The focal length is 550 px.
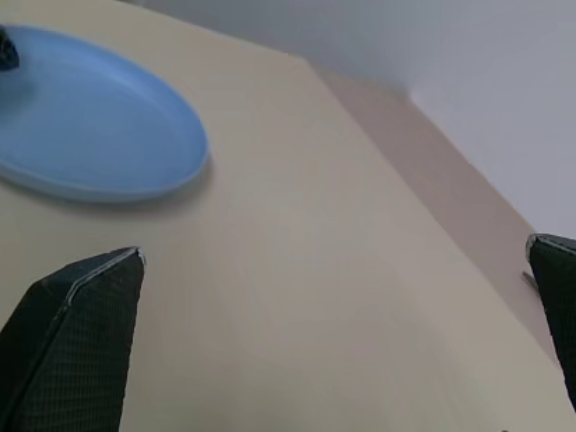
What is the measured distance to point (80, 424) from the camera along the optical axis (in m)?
0.071

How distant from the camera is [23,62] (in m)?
0.406

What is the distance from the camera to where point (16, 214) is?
0.302 m

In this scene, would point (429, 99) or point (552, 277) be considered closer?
point (552, 277)

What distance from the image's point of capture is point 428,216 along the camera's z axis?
1.854 feet

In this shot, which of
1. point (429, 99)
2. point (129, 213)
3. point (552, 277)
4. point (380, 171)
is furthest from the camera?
point (429, 99)

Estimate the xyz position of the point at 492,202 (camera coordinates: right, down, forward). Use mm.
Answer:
(253, -17, 683)

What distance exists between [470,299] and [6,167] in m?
0.365

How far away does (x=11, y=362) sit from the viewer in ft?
0.204

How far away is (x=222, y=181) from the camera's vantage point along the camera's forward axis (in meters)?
0.435

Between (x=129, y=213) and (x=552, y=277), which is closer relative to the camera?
(x=552, y=277)

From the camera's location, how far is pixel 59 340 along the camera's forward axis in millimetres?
66

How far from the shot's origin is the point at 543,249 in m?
0.095

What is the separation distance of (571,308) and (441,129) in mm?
719

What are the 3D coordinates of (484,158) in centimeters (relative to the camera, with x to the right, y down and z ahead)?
(25.6, -7.5, 72.4)

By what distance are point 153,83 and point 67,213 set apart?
0.173 meters

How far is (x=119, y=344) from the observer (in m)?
0.087

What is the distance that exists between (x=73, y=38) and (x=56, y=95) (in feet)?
0.201

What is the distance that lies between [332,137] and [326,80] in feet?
0.590

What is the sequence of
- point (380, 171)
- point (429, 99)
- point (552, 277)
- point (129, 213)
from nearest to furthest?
point (552, 277), point (129, 213), point (380, 171), point (429, 99)

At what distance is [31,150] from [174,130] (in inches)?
4.68

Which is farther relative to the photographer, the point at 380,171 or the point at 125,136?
the point at 380,171

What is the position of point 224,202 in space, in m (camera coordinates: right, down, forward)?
(-0.048, -0.010, 0.414)
